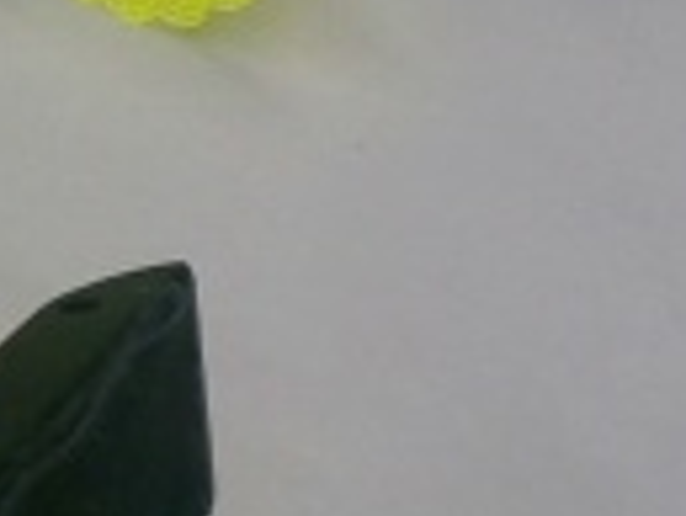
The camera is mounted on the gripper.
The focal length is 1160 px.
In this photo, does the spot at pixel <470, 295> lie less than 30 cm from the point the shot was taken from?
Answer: yep
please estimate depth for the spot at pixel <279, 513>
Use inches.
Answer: 6.7
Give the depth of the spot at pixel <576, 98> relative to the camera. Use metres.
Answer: 0.271
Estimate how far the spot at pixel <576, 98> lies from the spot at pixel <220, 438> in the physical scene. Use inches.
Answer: 5.3
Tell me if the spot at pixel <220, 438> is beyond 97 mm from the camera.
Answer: yep
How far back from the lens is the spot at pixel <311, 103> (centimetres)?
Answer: 24.6
